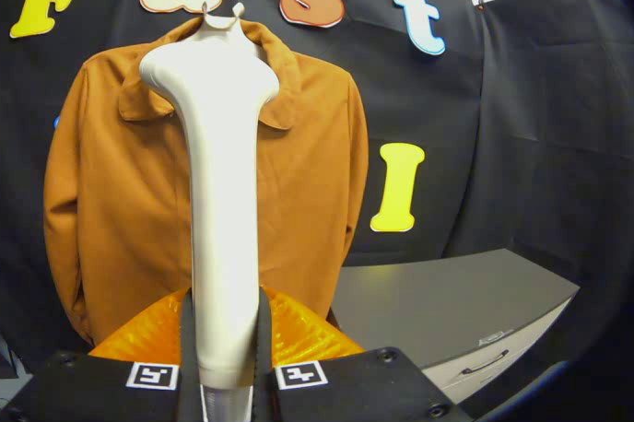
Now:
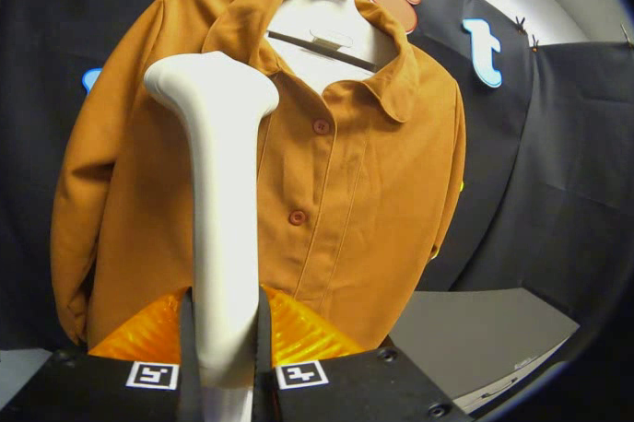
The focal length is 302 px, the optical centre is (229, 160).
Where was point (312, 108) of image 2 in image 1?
hidden
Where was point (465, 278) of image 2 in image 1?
[453, 243]
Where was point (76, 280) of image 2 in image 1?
[74, 287]
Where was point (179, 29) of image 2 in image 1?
[100, 90]
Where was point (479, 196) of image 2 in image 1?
[448, 160]
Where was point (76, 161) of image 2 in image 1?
[52, 200]
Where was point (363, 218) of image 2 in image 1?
[270, 212]
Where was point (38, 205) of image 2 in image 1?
[43, 237]
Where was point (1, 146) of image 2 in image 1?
[0, 192]
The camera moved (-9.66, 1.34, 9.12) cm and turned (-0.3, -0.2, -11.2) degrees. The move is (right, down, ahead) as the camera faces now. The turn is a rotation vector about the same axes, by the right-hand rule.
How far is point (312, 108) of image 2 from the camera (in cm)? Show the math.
In image 1: hidden, so can't triangulate
Depth by eye: about 26.4 cm
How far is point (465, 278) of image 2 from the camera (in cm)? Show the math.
In image 1: (453, 243)
Lens distortion: too large to triangulate
Depth by eye: about 73.7 cm
